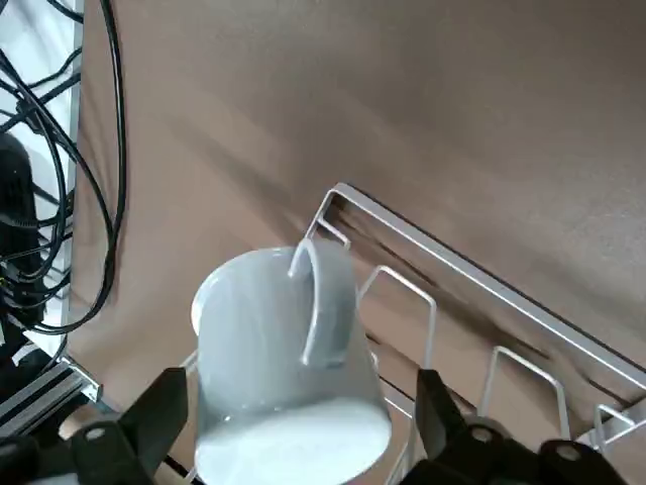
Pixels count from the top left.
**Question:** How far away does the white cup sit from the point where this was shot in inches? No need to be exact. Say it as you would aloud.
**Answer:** Five inches.

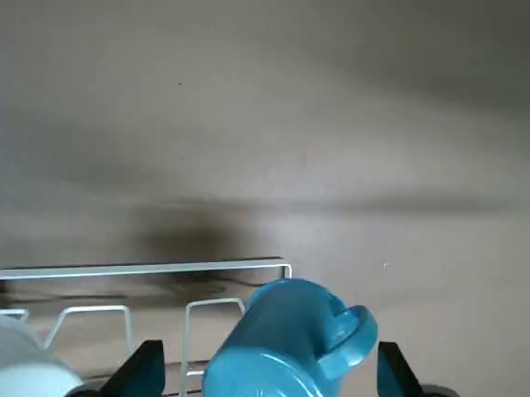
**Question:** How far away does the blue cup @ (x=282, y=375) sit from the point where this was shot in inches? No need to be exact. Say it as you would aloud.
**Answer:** Six inches.

